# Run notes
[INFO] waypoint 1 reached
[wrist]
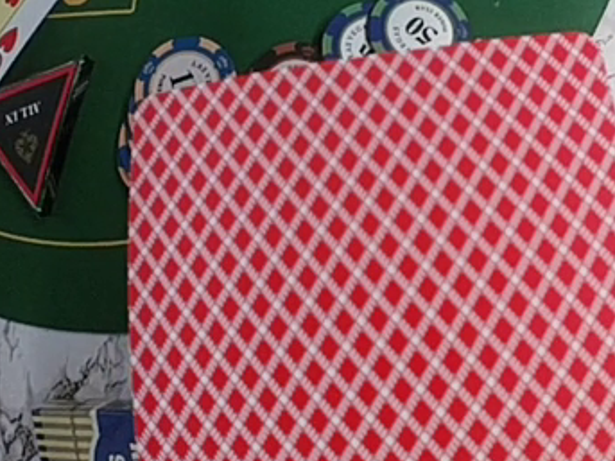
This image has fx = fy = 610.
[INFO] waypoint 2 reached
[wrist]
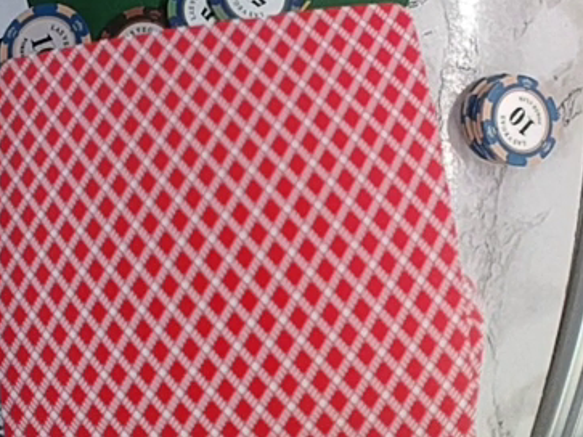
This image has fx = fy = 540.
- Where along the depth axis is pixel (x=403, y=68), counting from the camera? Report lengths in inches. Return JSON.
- {"answer_in": 2.7}
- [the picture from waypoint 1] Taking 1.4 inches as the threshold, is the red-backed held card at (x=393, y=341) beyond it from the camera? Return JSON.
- {"answer": true}
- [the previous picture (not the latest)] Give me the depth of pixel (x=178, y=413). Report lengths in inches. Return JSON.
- {"answer_in": 2.7}
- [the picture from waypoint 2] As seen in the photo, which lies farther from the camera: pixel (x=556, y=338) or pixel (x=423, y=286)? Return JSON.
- {"answer": "pixel (x=556, y=338)"}
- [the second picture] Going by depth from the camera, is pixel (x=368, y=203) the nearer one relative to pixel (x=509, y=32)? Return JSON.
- {"answer": true}
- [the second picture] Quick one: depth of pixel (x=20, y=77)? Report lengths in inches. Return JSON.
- {"answer_in": 2.7}
